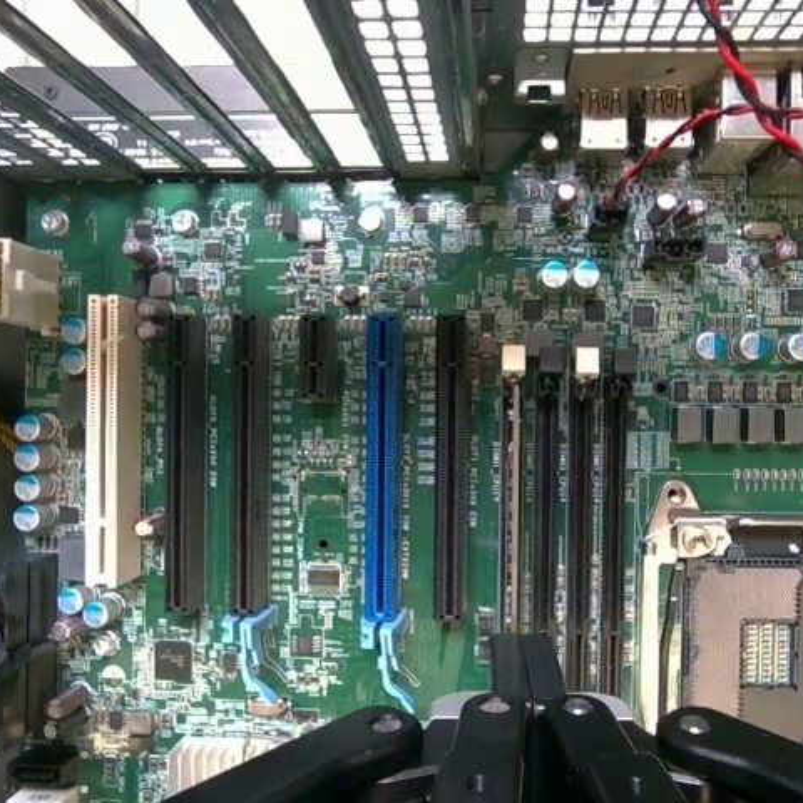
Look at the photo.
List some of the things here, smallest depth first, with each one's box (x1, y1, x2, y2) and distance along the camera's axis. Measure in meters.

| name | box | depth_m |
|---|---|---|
| silver cylindrical capacitor | [758, 239, 798, 269] | 0.186 |
| silver cylindrical capacitor | [671, 197, 708, 229] | 0.187 |
| silver cylindrical capacitor | [646, 191, 679, 228] | 0.187 |
| black memory slot | [599, 376, 632, 696] | 0.187 |
| white expansion slot | [84, 294, 144, 587] | 0.190 |
| black memory slot | [565, 378, 597, 691] | 0.191 |
| black expansion slot | [433, 315, 470, 621] | 0.193 |
| black expansion slot | [229, 316, 271, 614] | 0.194 |
| silver cylindrical capacitor | [12, 504, 60, 534] | 0.197 |
| silver cylindrical capacitor | [13, 473, 59, 504] | 0.197 |
| black expansion slot | [164, 316, 209, 614] | 0.197 |
| silver cylindrical capacitor | [82, 592, 125, 629] | 0.197 |
| silver cylindrical capacitor | [15, 412, 60, 443] | 0.197 |
| silver cylindrical capacitor | [57, 586, 100, 616] | 0.198 |
| silver cylindrical capacitor | [45, 681, 92, 721] | 0.201 |

